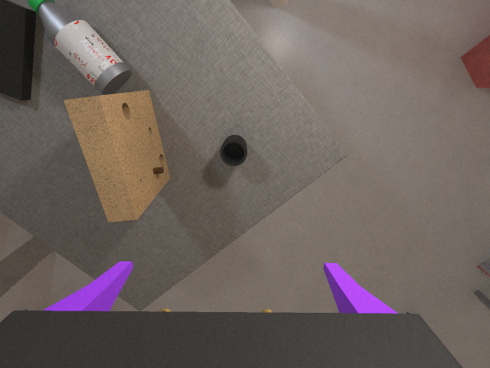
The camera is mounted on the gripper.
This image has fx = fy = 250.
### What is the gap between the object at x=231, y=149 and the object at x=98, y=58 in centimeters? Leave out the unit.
19

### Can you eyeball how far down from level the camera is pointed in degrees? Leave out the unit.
68

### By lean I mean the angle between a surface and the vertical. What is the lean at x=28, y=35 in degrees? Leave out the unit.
1

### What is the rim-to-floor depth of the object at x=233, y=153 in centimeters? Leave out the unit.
4

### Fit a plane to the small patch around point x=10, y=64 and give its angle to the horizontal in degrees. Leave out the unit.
0

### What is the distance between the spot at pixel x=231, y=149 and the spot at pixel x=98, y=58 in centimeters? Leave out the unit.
25

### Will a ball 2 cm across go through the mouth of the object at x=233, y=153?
Yes.

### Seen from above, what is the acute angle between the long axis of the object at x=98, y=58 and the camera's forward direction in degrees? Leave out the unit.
42

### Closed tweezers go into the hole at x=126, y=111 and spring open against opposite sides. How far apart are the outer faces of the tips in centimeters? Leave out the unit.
2

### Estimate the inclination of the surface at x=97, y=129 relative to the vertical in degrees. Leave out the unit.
90

